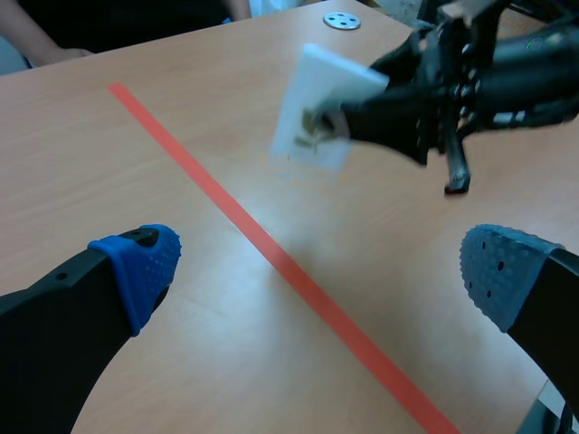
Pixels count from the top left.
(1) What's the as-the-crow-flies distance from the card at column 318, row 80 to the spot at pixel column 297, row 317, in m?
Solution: 0.191 meters
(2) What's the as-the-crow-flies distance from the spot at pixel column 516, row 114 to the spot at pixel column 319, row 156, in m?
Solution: 0.133 meters
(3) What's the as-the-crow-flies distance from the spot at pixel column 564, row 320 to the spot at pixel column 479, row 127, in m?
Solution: 0.179 meters
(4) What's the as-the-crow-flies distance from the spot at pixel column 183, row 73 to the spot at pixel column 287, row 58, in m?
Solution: 0.173 meters
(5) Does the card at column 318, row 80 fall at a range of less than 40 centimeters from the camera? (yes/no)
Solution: Yes
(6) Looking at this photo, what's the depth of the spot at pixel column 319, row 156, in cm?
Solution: 27.9 centimeters
